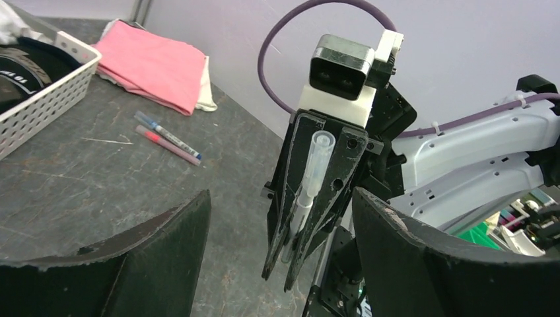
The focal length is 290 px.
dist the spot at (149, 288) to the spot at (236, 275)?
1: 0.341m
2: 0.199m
1

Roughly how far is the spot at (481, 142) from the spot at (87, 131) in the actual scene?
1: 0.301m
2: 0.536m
2

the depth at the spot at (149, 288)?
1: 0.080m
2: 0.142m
1

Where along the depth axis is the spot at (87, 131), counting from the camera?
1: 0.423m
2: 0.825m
1

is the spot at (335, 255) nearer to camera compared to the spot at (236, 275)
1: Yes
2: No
2

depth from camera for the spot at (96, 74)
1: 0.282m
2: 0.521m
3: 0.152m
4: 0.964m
2

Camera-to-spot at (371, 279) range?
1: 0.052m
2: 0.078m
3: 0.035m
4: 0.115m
4

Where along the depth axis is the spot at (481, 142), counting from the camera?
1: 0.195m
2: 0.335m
2

